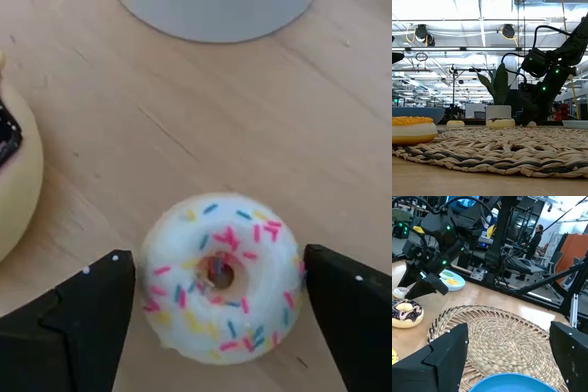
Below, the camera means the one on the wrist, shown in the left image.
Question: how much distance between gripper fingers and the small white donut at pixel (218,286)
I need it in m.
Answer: Approx. 0.013 m.

